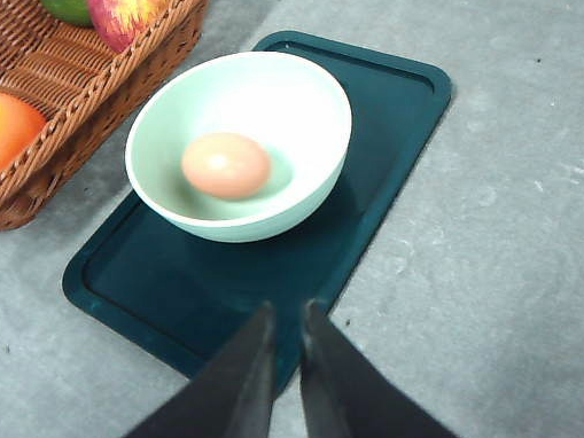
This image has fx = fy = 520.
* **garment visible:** no
* **farther from camera (the spot at (85, 194) vs the spot at (461, 252)):** the spot at (85, 194)
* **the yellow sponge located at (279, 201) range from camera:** no yellow sponge in view
* **basket (x, y):** (47, 71)
* **Euclidean the spot at (15, 383)–the tray located at (368, 151):** 25.9 cm
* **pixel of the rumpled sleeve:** not in this picture
